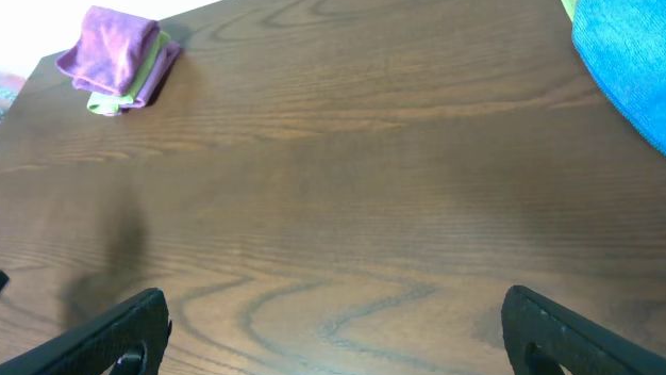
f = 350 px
Depth reading at point column 376, row 337? Reply in plain English. Answer: From the lens, point column 376, row 337 is about 30.7 centimetres away.
Is point column 400, row 22 at less than 20 centimetres from the camera? Answer yes or no. Answer: no
Give me the range from the camera to point column 175, row 316. Reply in plain English. Answer: The camera is separated from point column 175, row 316 by 39.4 centimetres.
Calculate the distance from point column 51, row 144 to point column 175, row 316. Reply in plain English. Answer: The vector from point column 51, row 144 to point column 175, row 316 has a length of 52.3 centimetres.
How far would I have to move to get from point column 534, row 306 to point column 139, row 46 in a straight line? Reply in plain English. Answer: The Euclidean distance from point column 534, row 306 to point column 139, row 46 measures 65.5 centimetres.
Now find how far point column 400, row 22 is from point column 578, row 176. Reply in plain English. Answer: A string stretched from point column 578, row 176 to point column 400, row 22 would measure 29.3 centimetres.
Estimate how far from the lens point column 534, row 306 is. Reply in plain English. Answer: Point column 534, row 306 has a depth from the camera of 8.0 centimetres.
